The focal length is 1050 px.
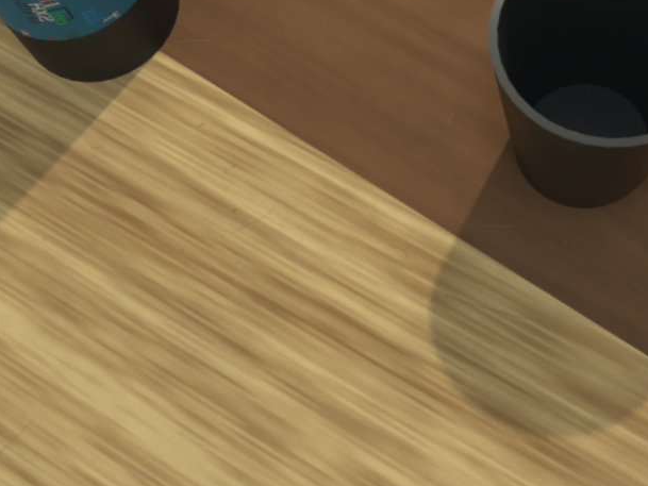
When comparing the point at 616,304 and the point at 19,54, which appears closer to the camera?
the point at 616,304

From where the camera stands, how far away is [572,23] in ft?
1.310

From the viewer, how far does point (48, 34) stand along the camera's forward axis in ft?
1.413

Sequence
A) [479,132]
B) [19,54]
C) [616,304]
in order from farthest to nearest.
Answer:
[19,54] → [479,132] → [616,304]

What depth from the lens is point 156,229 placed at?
449mm

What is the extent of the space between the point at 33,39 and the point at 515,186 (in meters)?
0.210

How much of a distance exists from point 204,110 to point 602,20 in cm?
17.2

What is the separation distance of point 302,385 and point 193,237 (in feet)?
0.261

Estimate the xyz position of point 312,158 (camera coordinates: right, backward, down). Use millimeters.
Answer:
(-5, -449, -36)

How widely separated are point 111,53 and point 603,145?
0.730ft

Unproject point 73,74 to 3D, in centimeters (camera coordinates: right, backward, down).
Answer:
(-11.1, -46.8, -7.5)

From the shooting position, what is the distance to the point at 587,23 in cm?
40.0

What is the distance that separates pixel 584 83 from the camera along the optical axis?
1.433 feet

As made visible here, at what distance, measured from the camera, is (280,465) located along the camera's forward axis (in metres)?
0.412

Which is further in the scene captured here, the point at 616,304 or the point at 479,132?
the point at 479,132

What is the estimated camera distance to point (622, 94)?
0.432 m

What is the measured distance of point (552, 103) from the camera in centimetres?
43.7

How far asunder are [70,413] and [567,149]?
0.739 feet

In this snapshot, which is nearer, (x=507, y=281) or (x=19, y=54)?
(x=507, y=281)

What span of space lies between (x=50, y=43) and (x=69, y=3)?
0.108 ft

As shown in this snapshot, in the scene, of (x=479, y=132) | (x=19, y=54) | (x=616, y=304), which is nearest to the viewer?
(x=616, y=304)

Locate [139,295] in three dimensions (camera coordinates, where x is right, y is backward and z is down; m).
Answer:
(-0.077, -0.441, 0.022)

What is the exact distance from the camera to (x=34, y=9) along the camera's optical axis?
1.348 ft
